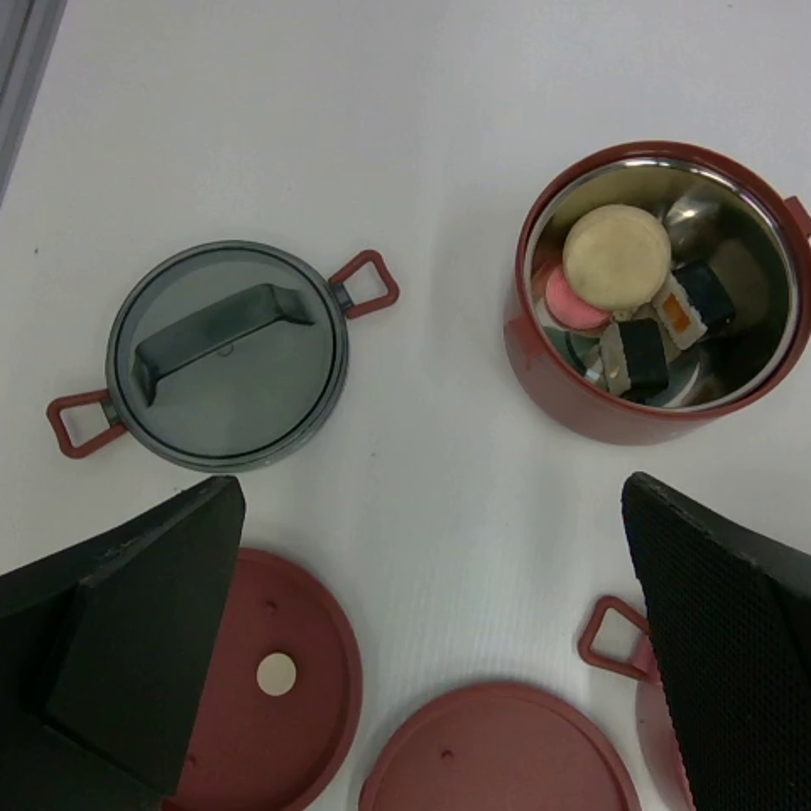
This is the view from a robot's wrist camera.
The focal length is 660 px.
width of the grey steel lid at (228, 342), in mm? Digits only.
142
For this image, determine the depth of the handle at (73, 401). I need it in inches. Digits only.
15.3
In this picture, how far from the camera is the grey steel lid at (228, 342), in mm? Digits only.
359
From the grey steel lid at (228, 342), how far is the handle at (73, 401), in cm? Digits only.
11.1
